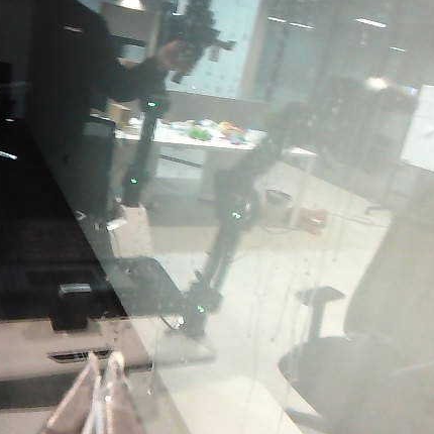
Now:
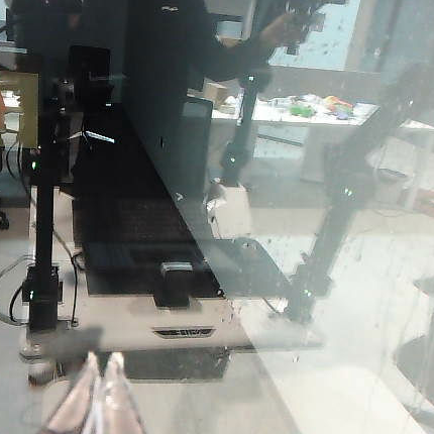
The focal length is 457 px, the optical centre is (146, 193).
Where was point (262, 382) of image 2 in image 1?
[161, 399]
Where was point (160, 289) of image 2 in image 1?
[58, 312]
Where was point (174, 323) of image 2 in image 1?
[71, 346]
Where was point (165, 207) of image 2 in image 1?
[66, 227]
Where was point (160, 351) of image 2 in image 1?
[57, 377]
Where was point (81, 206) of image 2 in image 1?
out of view
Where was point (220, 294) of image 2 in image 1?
[121, 313]
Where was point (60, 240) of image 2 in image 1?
out of view
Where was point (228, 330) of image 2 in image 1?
[127, 350]
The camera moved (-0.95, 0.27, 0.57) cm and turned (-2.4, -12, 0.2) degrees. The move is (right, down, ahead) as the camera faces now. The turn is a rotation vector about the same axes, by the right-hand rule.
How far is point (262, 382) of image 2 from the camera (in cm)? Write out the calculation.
Same point in image 1: (161, 399)
Lens distortion: small
Without the rotation = (161, 399) rotated by (2.4, 12, -0.2) degrees = (258, 382)
Shift in x = 258 − 262 = -4 px, too small to triangulate
Depth ≈ 97.2 cm
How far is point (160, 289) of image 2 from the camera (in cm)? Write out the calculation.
Same point in image 1: (58, 312)
Lens distortion: small
Without the rotation = (58, 312) rotated by (2.4, 12, -0.2) degrees = (156, 290)
Shift in x = 156 − 160 = -4 px, too small to triangulate
Depth ≈ 114.7 cm
